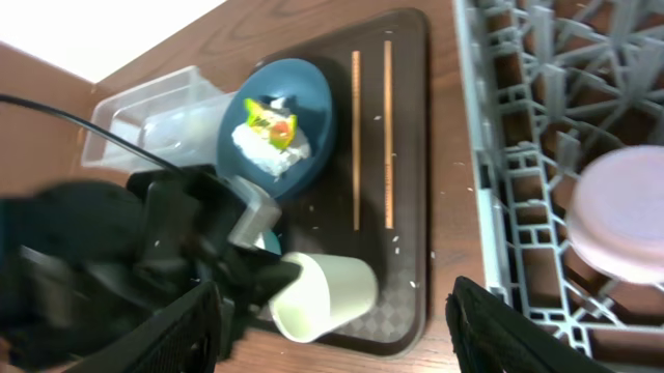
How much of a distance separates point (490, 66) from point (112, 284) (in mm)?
349

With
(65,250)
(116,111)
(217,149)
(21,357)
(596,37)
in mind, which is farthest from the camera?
(116,111)

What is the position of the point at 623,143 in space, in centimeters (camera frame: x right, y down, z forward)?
(23.1, -3.2, 26.2)

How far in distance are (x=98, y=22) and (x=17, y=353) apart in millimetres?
807

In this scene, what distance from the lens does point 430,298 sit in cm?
32.9

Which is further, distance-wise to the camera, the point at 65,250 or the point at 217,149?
the point at 217,149

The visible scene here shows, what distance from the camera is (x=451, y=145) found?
35.3cm

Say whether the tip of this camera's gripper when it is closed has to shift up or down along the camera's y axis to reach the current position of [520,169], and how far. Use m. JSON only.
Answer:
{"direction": "up", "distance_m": 0.048}

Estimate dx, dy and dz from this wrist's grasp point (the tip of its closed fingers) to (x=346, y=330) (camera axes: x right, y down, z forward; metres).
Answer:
(0.019, 0.124, 0.272)

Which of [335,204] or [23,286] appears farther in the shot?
[335,204]

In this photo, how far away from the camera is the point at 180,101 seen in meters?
0.60

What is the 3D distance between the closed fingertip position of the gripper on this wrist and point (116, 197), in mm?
164

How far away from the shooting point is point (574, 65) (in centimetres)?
30.1

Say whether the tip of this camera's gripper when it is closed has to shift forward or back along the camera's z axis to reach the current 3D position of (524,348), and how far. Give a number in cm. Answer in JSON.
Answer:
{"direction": "back", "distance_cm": 3.5}

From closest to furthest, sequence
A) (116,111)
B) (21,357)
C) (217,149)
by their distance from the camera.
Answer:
(21,357) < (217,149) < (116,111)

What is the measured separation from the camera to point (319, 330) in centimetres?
27.9

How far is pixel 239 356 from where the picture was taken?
0.44m

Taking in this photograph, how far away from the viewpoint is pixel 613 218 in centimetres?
16.9

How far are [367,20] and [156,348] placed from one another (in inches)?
18.34

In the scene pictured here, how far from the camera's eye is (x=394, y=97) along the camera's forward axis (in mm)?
402

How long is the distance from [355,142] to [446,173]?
119 mm

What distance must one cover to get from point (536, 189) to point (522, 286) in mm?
86

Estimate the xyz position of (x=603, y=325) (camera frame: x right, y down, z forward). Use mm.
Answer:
(200, 103, 243)

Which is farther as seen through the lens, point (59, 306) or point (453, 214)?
point (453, 214)

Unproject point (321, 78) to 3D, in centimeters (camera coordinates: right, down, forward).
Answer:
(-1.0, -13.2, 41.7)

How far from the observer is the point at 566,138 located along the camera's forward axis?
215 millimetres

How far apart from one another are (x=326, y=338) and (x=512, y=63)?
34.8 cm
